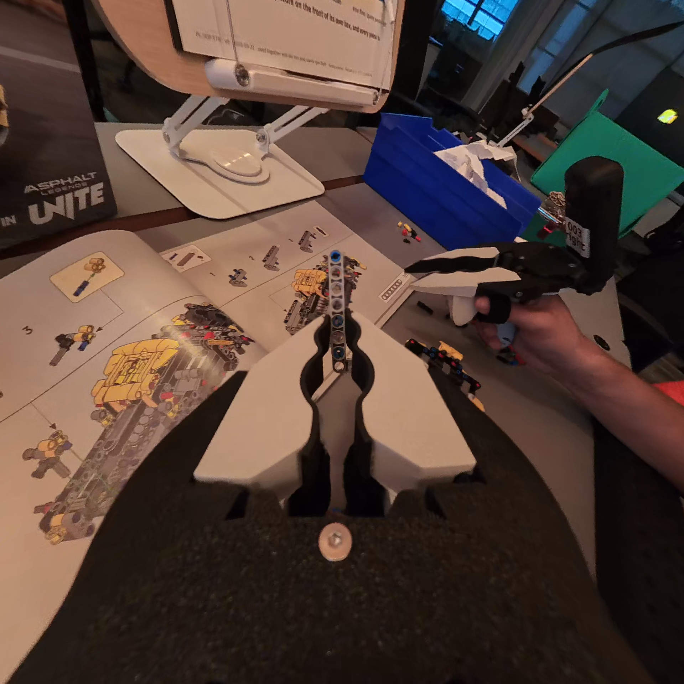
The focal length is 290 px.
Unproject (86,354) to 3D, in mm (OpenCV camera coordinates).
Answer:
(-151, 7, 170)

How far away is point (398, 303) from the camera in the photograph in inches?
13.89

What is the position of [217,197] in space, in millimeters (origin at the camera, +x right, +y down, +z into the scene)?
(-143, -166, 331)

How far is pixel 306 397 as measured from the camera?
0.279 ft

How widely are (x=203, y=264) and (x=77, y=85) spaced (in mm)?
132

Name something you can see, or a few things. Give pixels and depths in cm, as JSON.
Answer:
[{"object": "blue bin", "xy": [444, 185], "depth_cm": 44.4}, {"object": "open instruction booklet", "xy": [148, 333], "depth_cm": 17.9}, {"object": "grey beam", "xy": [337, 296], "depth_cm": 14.2}]

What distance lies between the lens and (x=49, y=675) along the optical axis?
0.129 ft

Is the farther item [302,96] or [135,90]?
[135,90]

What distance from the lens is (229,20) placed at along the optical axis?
20.4 cm

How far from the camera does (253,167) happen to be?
382 millimetres

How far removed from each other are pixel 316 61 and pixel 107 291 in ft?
0.914

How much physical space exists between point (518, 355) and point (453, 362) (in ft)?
0.482

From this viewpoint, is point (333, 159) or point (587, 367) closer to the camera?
point (587, 367)

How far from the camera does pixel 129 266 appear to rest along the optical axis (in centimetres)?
19.6

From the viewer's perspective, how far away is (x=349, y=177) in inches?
20.22

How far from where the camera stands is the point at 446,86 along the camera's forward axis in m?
4.897

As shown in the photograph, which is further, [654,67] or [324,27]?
[654,67]

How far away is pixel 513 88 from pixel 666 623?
3389 millimetres
